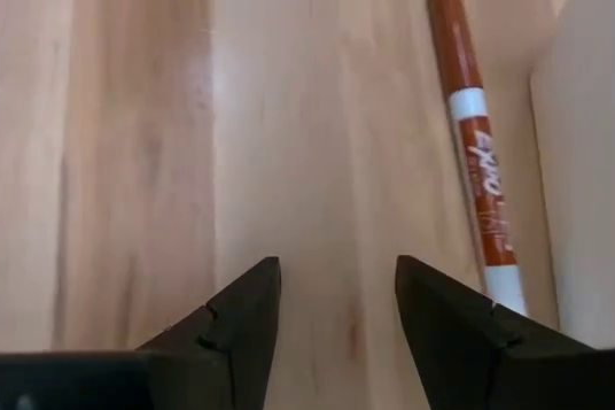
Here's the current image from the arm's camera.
**Question:** Give the end-effector-frame move to the marker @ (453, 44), all three parts.
**Answer:** 0.039 meters to the right, then 0.063 meters up, then 0.040 meters forward

